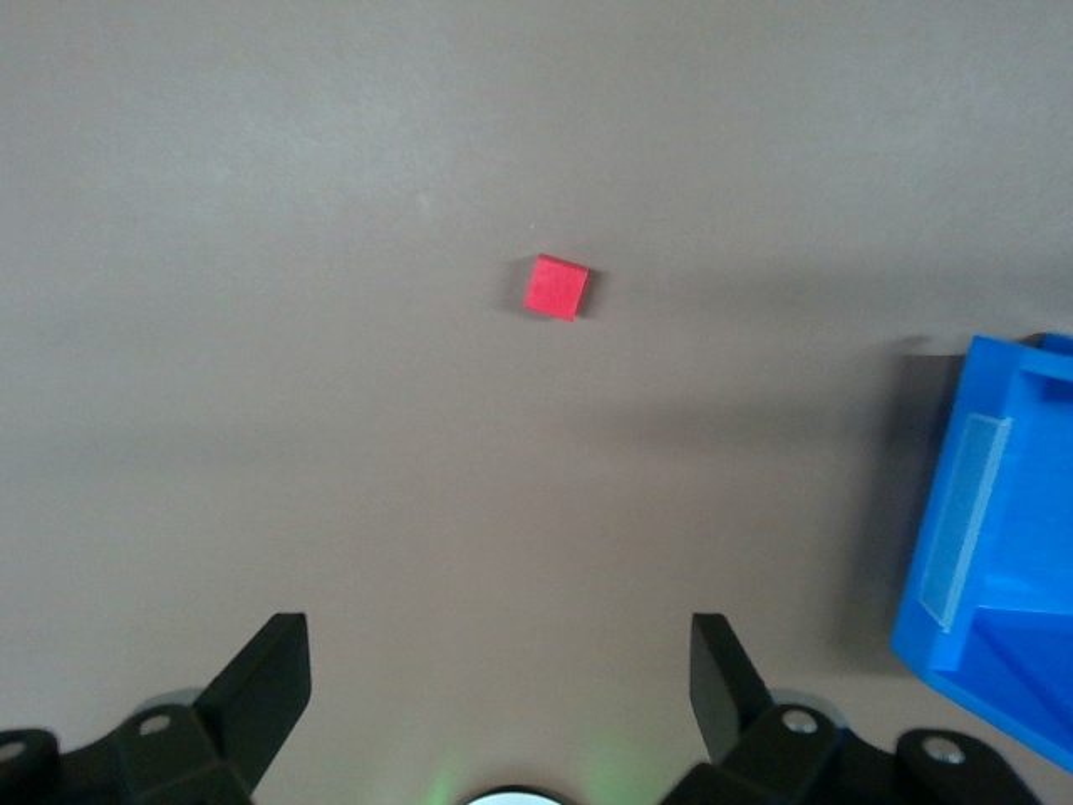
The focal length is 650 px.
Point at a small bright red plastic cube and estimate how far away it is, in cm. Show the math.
Position in the image: (557, 285)
Opposite edges: (547, 315), (564, 260)
Size in pixels = √((564 − 547)² + (315 − 260)²) = 58 px
Actual size ≈ 3.8 cm
Depth = focal length × actual size ÷ size in pixels = 650 × 3.8 ÷ 58 = 42.6 cm
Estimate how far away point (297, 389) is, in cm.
49.8
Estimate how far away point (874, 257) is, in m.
0.444
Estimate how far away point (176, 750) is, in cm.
9.7
